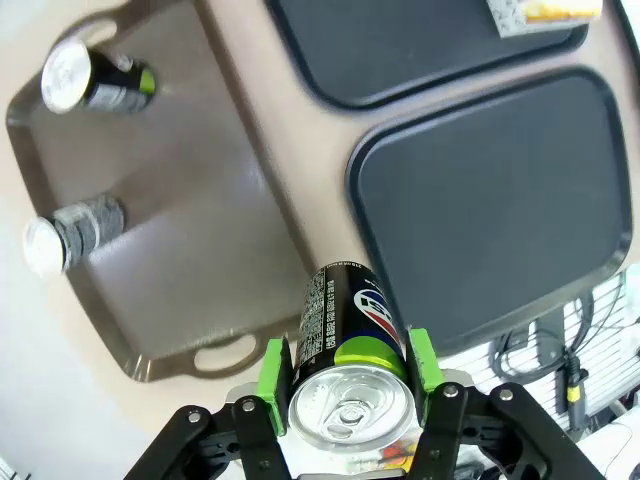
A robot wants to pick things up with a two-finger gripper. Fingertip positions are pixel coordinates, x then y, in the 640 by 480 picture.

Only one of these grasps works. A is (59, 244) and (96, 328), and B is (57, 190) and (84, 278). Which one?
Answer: B

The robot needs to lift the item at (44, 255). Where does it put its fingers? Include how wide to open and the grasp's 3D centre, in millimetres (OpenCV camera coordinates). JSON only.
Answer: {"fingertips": [[46, 201], [78, 274]], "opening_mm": 73, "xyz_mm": [-233, -6, 268]}

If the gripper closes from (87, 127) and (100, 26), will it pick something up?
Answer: Yes

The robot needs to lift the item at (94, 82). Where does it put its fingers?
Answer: [[78, 122], [98, 32]]

